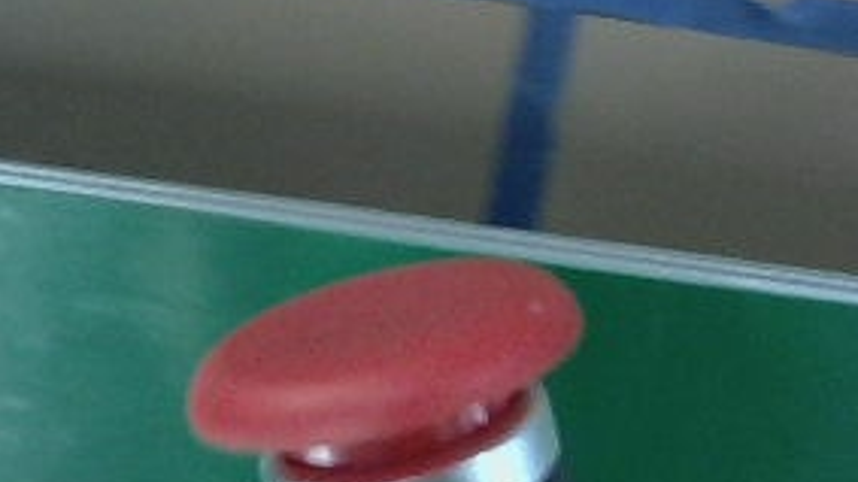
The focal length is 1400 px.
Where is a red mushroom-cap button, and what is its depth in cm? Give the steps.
Location: (371, 362)
Opposite edges: (196, 424), (567, 292)
Apparent span = √((567 − 196)² + (424 − 292)²) = 394 px
Physical span ≈ 4.1 cm
Distance from the camera = focal length × physical span ÷ apparent span = 1400 × 4.1 ÷ 394 = 14.6 cm
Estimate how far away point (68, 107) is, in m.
0.251
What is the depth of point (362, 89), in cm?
25.2
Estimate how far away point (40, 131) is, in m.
0.252
